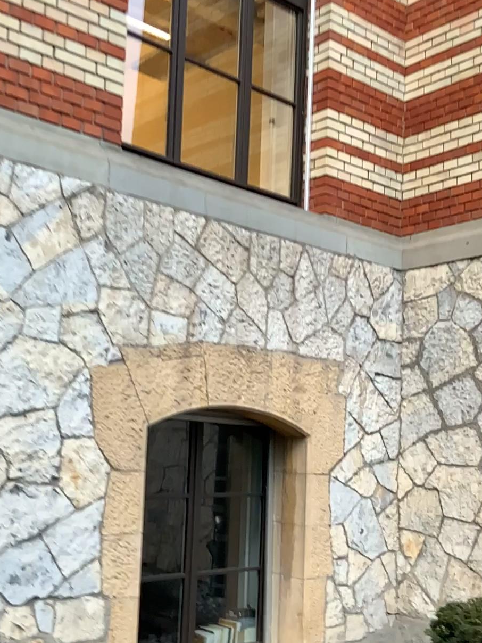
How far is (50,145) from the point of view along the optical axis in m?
4.65

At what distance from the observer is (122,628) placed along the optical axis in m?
4.56

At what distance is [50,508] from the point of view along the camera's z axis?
438 centimetres

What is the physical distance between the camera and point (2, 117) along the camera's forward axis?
4.50 metres

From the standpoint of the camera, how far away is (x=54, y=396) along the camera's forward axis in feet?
14.6

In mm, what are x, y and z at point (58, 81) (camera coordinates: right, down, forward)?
(-996, -1308, 4781)

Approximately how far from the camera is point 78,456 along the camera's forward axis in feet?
14.8

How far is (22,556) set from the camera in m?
4.25

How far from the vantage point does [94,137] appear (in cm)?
487

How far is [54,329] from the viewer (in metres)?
4.50
